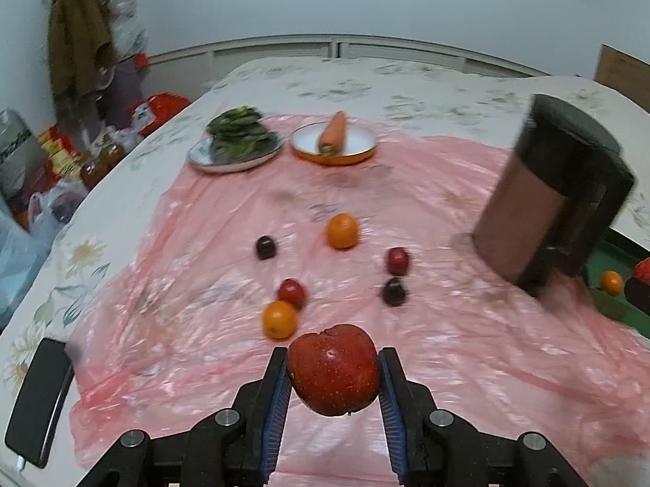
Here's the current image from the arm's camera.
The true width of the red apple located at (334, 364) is 1.2 inches.
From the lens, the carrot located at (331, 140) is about 21.0 inches away.
